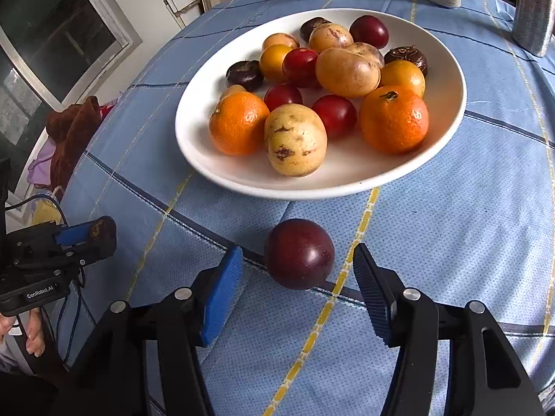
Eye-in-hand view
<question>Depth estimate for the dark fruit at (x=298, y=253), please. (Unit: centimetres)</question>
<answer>Roughly 11.2cm from the viewpoint.</answer>
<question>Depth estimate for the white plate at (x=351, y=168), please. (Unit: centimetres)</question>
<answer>Roughly 14.7cm from the viewpoint.</answer>
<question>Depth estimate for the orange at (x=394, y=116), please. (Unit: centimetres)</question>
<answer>Roughly 11.9cm from the viewpoint.</answer>
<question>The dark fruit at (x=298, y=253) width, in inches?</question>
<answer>I'd estimate 1.5in.</answer>
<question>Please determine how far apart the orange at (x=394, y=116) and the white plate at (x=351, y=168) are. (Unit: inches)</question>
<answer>About 1.7in apart.</answer>
